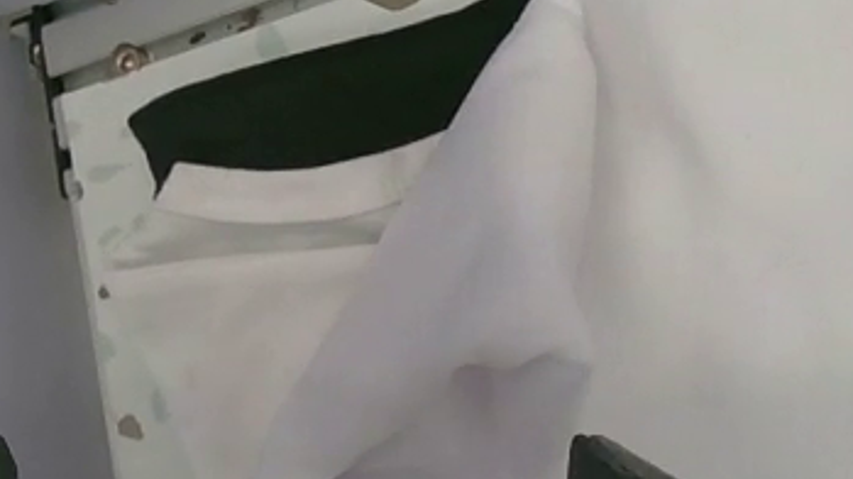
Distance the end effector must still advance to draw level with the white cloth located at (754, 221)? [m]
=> 0.074 m forward.
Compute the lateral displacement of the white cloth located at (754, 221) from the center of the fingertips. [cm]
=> Roughly 10.2 cm right.
